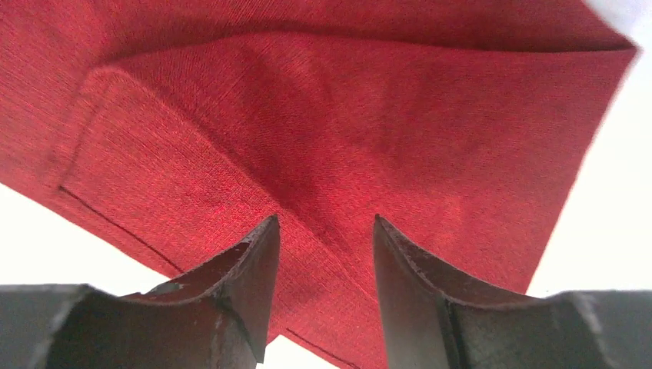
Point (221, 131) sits 16 cm from the camera.
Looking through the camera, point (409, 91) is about 15 cm away.
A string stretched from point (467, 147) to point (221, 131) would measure 12 cm.
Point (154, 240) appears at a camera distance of 20 cm.
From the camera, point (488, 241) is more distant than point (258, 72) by 3 cm.
